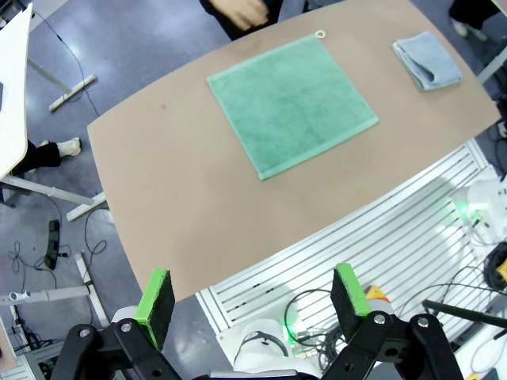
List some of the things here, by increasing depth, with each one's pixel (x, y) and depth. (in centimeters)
1. folded blue towel: [426, 59], 68.3 cm
2. green towel: [287, 105], 72.3 cm
3. white shoe: [460, 28], 159.7 cm
4. black power strip: [51, 255], 164.3 cm
5. white shoe: [72, 147], 171.9 cm

